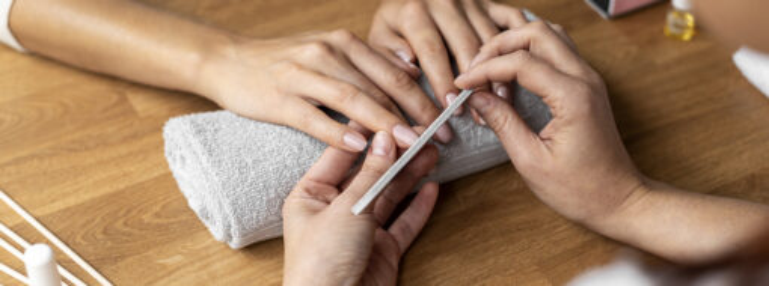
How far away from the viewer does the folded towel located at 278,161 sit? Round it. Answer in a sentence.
That's 96 centimeters.
